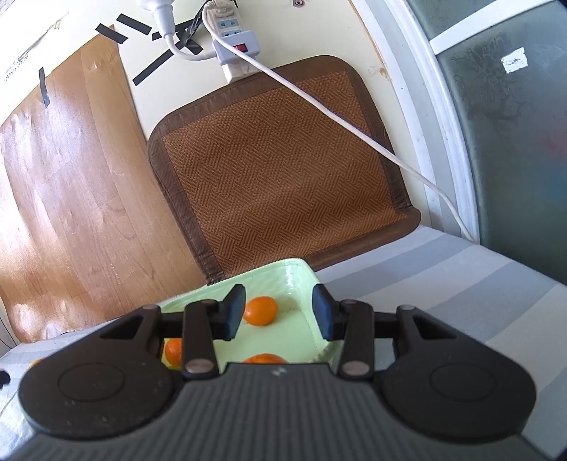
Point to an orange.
[261, 310]
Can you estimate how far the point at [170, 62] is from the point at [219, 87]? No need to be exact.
12cm
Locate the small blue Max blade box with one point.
This photo doesn't show any small blue Max blade box.
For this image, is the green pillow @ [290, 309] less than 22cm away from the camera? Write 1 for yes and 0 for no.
The camera can't see the green pillow from here.
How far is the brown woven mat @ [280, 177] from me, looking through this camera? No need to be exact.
41cm
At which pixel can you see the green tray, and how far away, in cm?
[300, 279], 24cm
